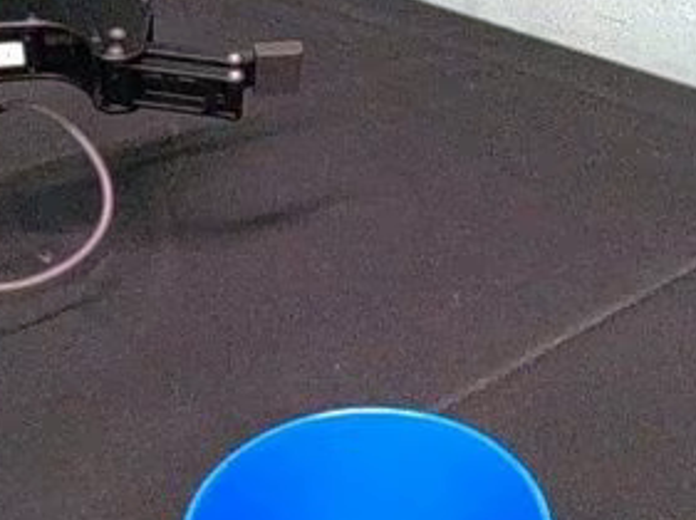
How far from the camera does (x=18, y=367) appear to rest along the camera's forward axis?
1.151 ft

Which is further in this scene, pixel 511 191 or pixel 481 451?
pixel 511 191

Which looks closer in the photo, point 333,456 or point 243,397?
point 333,456

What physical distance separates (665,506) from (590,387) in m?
0.057

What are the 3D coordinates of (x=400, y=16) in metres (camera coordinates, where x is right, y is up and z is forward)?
(0.036, 0.170, 0.693)

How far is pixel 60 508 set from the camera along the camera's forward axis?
28.7cm

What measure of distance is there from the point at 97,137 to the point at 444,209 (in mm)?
206

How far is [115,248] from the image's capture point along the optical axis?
1.390 ft

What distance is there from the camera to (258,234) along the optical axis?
42.9cm

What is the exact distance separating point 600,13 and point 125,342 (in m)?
0.717

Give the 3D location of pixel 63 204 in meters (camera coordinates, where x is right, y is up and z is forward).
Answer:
(-0.135, 0.026, 0.460)

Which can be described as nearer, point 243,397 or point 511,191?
point 243,397

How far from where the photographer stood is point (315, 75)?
1.958 feet

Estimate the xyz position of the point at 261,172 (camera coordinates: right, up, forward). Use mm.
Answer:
(-43, 43, 482)

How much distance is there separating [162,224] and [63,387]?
0.390ft

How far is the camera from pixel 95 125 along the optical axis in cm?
54.6

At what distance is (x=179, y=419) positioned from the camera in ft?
1.054

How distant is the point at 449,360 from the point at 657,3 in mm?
649

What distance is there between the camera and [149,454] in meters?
0.307

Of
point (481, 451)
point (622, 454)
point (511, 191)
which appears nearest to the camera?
point (481, 451)

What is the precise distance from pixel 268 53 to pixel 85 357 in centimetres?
13.0

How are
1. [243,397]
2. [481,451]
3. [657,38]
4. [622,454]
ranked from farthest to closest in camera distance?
1. [657,38]
2. [243,397]
3. [622,454]
4. [481,451]

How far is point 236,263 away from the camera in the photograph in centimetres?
40.8
